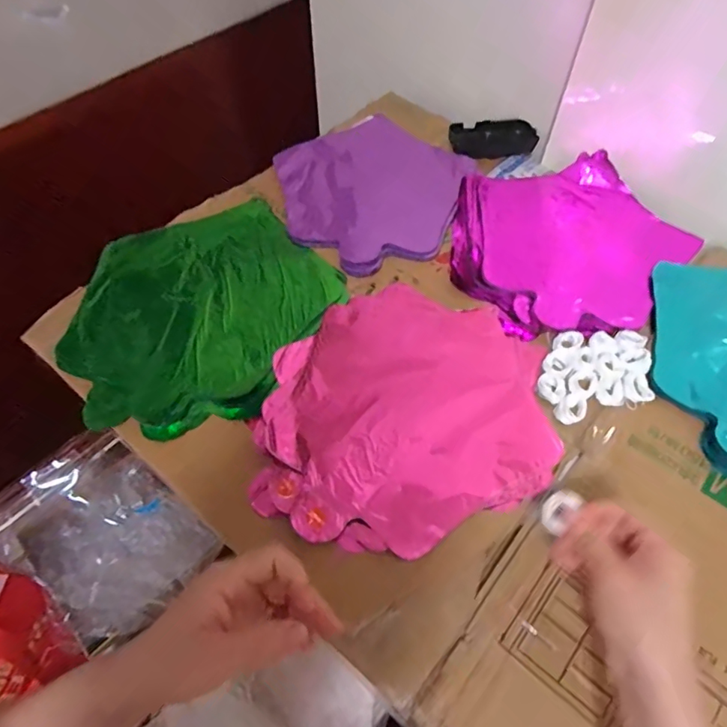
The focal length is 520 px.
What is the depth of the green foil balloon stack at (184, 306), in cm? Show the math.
Endpoints: (55, 364), (344, 281)
Actual span ≈ 29.9 cm
Span in the image = √((344 - 55)² + (364 - 281)²) = 301 px
Distance from the camera = focal length · actual span / span in the image = 520 · 29.9 / 301 = 51.7 cm
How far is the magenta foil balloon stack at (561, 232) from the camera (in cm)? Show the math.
Endpoints: (451, 243), (703, 243)
Actual span ≈ 27.9 cm
Span in the image = 703 - 451 = 252 px
Distance from the camera = focal length · actual span / span in the image = 520 · 27.9 / 252 = 57.6 cm
